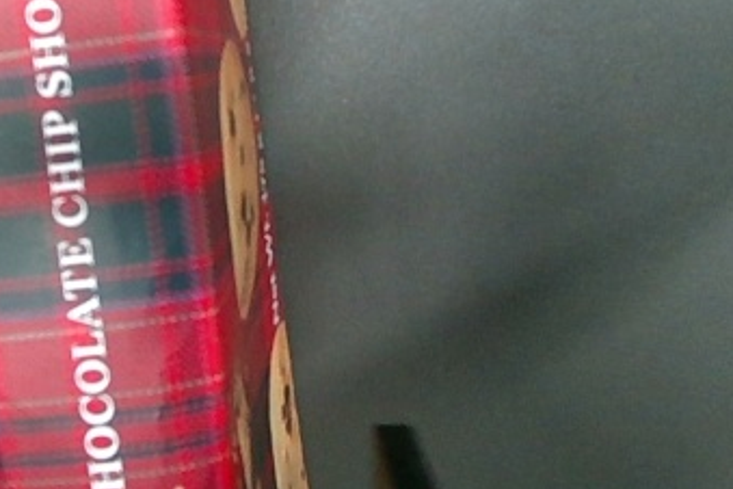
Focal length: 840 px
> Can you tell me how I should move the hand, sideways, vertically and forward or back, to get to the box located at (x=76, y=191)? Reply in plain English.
The move is 1.1cm left, 6.1cm up and 5.3cm back.
